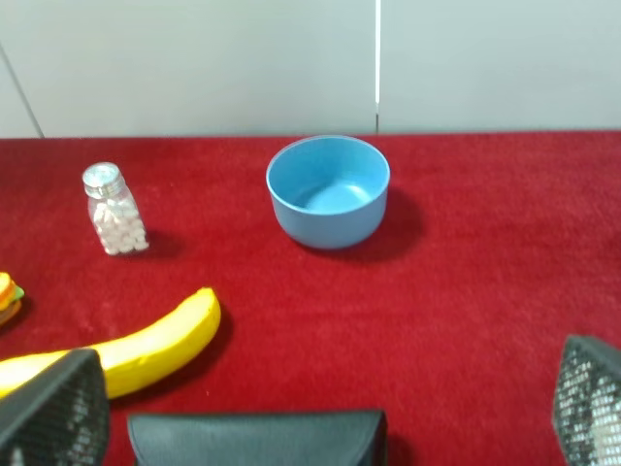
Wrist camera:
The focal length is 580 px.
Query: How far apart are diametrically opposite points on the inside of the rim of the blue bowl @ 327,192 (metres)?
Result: 0.107
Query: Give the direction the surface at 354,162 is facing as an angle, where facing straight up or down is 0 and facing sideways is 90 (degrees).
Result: 85
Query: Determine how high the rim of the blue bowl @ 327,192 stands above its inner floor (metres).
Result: 0.054
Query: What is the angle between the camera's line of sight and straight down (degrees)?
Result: 46
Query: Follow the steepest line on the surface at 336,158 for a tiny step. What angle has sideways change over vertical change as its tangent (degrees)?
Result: 5
